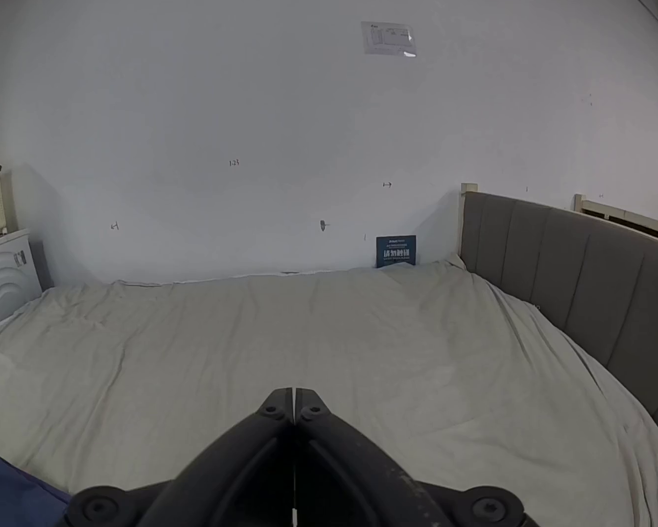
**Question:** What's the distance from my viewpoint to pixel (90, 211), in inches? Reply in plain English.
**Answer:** The range from the camera to pixel (90, 211) is 40.6 in.

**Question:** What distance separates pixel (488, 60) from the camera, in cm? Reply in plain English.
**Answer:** The camera is separated from pixel (488, 60) by 96.2 cm.

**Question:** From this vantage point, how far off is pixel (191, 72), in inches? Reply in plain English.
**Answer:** Relative to the camera, pixel (191, 72) sits at a depth of 35.6 in.

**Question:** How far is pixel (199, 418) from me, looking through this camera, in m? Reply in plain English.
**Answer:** Measured from the camera, pixel (199, 418) is 0.402 m away.

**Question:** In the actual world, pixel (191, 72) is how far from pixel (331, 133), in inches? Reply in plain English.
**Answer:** Pixel (191, 72) and pixel (331, 133) sit about 25.8 in from each other.

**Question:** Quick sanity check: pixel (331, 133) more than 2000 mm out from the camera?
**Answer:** No

